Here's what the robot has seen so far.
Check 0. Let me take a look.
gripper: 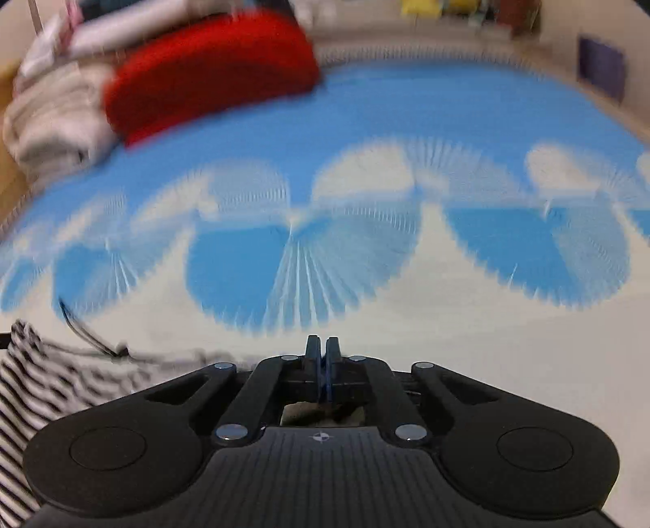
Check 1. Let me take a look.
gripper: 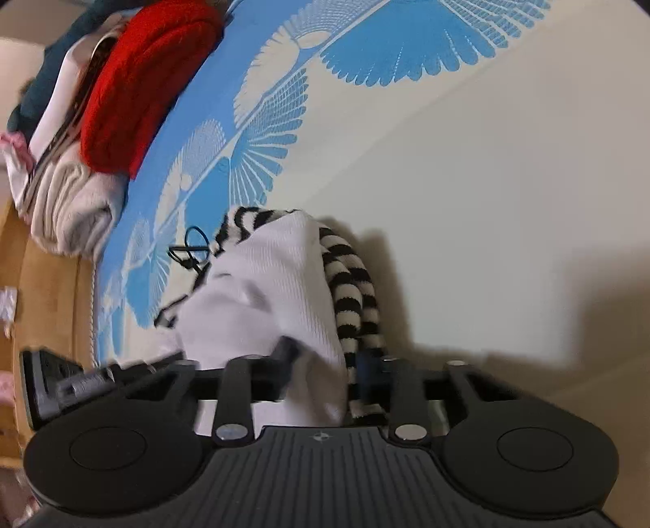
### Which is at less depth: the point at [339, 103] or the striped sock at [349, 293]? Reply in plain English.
Checking the point at [339, 103] against the striped sock at [349, 293], the one with less depth is the striped sock at [349, 293].

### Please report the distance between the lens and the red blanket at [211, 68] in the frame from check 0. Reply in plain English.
From the look of it, the red blanket at [211, 68] in the frame from check 0 is 522 mm from the camera.

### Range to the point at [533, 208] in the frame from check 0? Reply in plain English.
From the lens, the point at [533, 208] in the frame from check 0 is about 276 mm away.

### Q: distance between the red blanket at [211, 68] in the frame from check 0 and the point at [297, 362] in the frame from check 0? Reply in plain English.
The estimated distance from the point at [297, 362] in the frame from check 0 to the red blanket at [211, 68] in the frame from check 0 is 689 mm.

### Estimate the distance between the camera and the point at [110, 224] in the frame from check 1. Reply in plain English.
The scene depth at the point at [110, 224] in the frame from check 1 is 916 mm.

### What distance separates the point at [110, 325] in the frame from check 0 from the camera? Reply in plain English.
The estimated depth of the point at [110, 325] in the frame from check 0 from the camera is 274 mm.

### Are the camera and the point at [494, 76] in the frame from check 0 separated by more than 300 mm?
yes

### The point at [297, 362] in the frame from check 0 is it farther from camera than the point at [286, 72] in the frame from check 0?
no

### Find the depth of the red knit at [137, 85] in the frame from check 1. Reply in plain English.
From the lens, the red knit at [137, 85] in the frame from check 1 is about 549 mm away.

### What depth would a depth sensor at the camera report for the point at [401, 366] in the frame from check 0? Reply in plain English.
Looking through the camera, the point at [401, 366] in the frame from check 0 is about 203 mm away.

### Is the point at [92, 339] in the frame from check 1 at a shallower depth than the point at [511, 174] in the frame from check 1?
no

